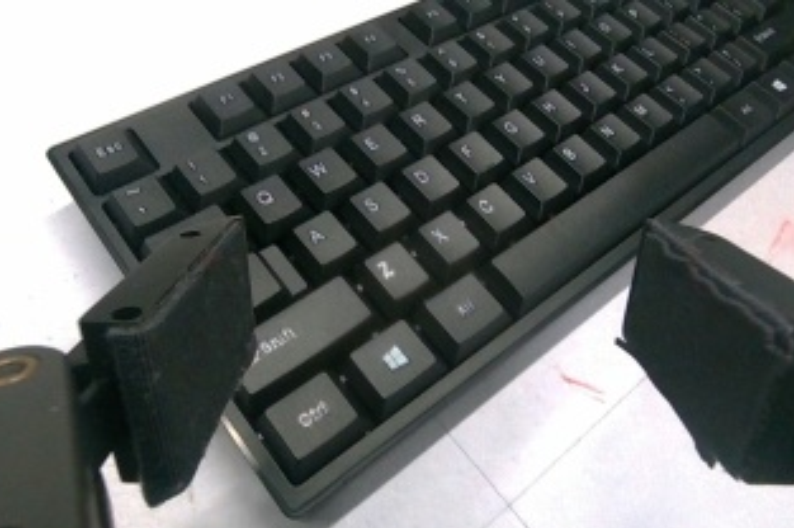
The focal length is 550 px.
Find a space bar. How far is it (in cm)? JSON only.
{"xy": [569, 242], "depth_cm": 16.0}
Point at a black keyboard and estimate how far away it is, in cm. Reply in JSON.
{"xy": [445, 158], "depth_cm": 17.2}
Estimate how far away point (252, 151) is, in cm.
16.0
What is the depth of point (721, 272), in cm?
8.2
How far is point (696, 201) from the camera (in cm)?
17.9
